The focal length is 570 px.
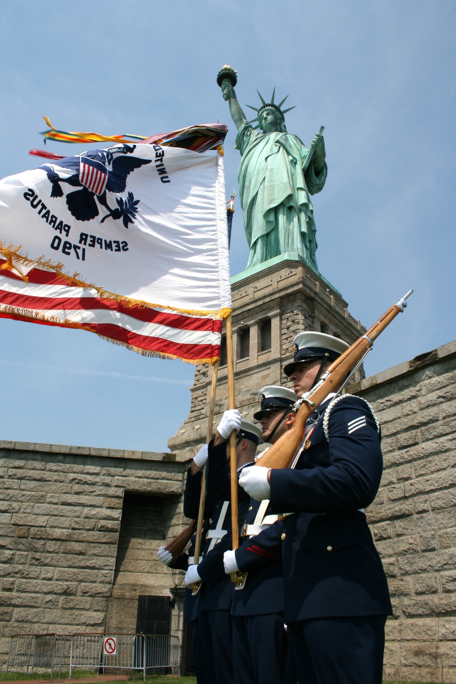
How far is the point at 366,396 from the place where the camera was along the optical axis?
7.94m

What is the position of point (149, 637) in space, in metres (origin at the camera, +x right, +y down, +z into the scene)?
(-1.30, 4.92, 9.47)

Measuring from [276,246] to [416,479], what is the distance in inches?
690

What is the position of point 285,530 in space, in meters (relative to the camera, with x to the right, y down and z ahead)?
(0.30, 0.96, 2.91)

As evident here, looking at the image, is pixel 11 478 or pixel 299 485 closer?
pixel 299 485

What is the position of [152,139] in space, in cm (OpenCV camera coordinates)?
(-87, -233, 654)

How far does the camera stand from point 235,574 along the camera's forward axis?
343 centimetres

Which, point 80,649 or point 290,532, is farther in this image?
point 80,649

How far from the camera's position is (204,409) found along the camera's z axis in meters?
21.1

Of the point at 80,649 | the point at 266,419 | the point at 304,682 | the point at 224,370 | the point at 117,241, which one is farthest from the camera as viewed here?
the point at 224,370

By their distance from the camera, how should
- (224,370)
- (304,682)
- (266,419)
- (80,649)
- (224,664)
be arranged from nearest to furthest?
(304,682) → (224,664) → (266,419) → (80,649) → (224,370)

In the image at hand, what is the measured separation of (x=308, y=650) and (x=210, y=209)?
15.4ft

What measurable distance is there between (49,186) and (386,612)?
4756mm

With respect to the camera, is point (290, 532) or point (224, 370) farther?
point (224, 370)

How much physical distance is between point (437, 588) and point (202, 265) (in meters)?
4.37

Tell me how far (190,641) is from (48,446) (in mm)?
4272

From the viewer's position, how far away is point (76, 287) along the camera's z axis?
18.0 ft

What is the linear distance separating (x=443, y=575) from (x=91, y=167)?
228 inches

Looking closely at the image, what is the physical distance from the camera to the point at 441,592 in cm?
620

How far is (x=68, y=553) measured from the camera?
9898 mm

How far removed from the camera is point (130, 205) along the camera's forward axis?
19.6ft

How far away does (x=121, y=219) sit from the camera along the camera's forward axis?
5879mm

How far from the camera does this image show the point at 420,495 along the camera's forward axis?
675cm
